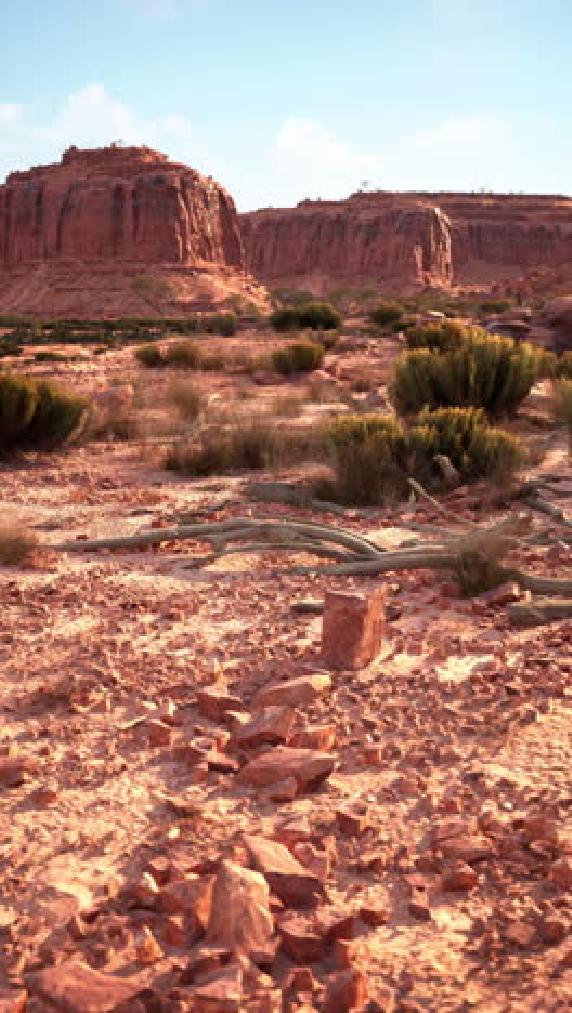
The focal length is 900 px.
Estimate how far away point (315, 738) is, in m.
3.530
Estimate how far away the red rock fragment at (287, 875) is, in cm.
260.9
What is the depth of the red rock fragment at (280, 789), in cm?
319.8
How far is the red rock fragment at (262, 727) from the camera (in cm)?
354.7
